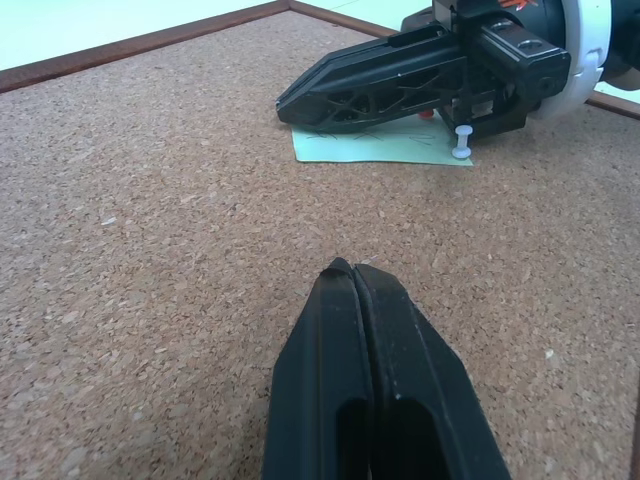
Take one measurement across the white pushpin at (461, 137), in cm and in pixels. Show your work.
Actual span ≈ 1.3 cm
Edge pixels: (460, 158), (463, 125)
Span in pixels = √((463 − 460)² + (158 − 125)²) = 33 px
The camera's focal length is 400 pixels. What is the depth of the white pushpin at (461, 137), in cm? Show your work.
Distance = focal length × actual span ÷ span in pixels = 400 × 1.3 ÷ 33 = 15.8 cm
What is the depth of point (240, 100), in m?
0.187
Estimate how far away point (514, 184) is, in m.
0.158
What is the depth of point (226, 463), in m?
0.079
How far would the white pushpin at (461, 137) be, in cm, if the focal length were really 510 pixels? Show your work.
Distance = focal length × actual span ÷ span in pixels = 510 × 1.3 ÷ 33 = 20.1 cm
